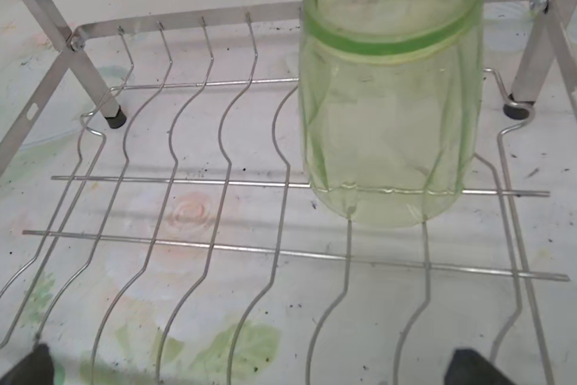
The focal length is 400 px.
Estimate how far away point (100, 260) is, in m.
0.28
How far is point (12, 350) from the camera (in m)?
0.25
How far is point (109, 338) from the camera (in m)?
0.24
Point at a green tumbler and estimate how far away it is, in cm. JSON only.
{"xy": [389, 98], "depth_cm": 13.7}
